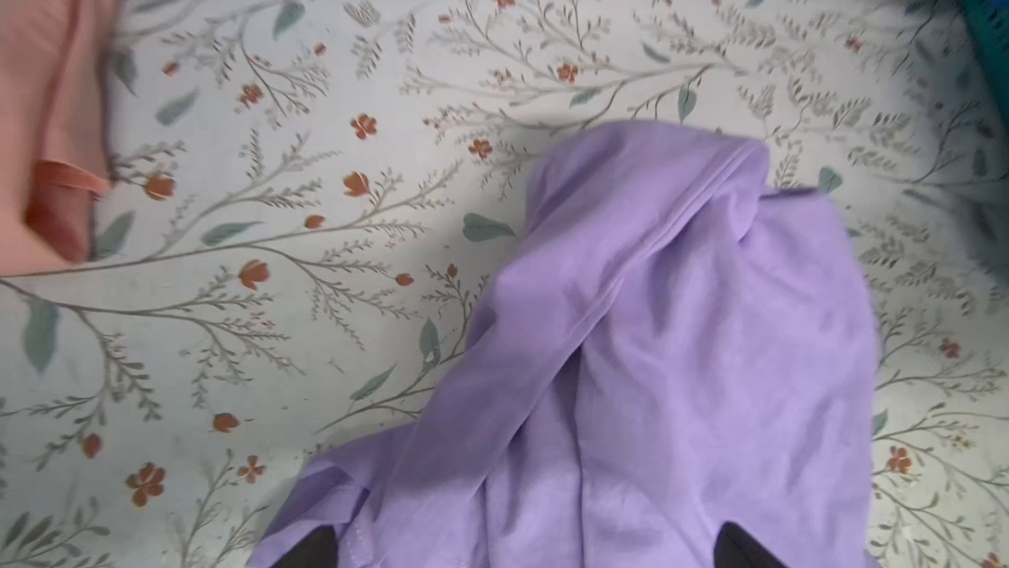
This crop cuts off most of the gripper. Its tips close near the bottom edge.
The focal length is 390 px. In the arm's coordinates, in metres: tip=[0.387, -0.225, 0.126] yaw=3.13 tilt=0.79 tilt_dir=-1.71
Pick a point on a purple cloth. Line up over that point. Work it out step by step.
Purple cloth: pixel (650, 404)
Going straight down, the gripper lands at: (495, 509)
Offset right in the image ≈ 0.061 m
Offset up in the image ≈ 0.040 m
Image right, in the arm's axes = (cos(yaw), sin(yaw)) = (cos(3.13), sin(3.13)) = (-1.000, 0.012)
Image up, in the arm's axes = (-sin(yaw), cos(yaw)) = (-0.012, -1.000)
Move = offset right × image right + offset up × image up = 0.061 × (-1.000, 0.012) + 0.040 × (-0.012, -1.000) = (-0.061, -0.039) m
Target = tip + move = (0.387, -0.225) + (-0.061, -0.039) = (0.326, -0.264) m
Length of the move = √((-0.061)² + (-0.039)²) = 0.072 m
Lined up to begin with (within 0.02 m)? 0.072 ≥ 0.02, so no
